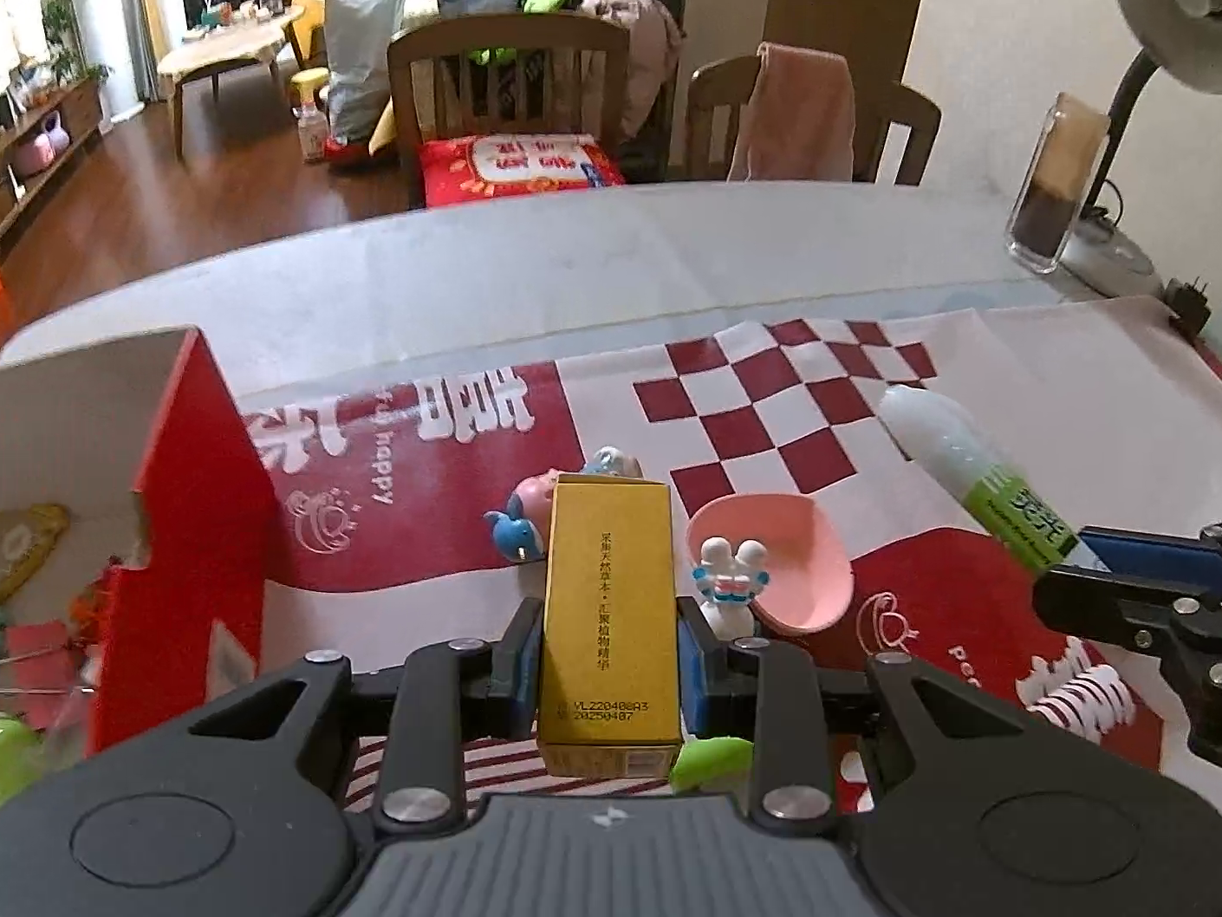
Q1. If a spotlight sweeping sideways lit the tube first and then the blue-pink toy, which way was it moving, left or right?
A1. left

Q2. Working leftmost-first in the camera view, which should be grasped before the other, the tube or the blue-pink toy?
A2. the blue-pink toy

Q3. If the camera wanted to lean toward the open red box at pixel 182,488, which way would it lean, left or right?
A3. left

